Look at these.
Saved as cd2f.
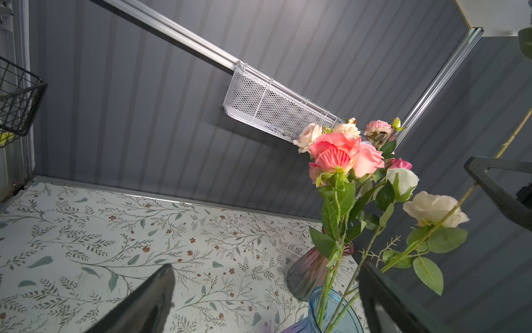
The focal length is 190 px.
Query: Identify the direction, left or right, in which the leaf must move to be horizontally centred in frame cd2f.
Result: left
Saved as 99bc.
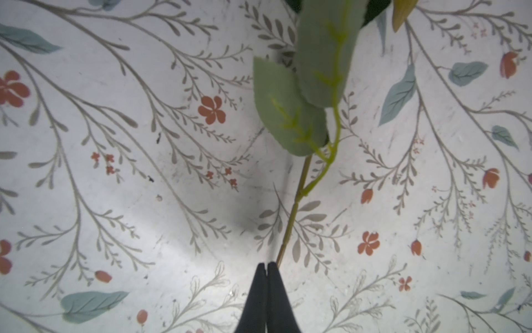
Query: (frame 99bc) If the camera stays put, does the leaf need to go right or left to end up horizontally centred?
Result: right
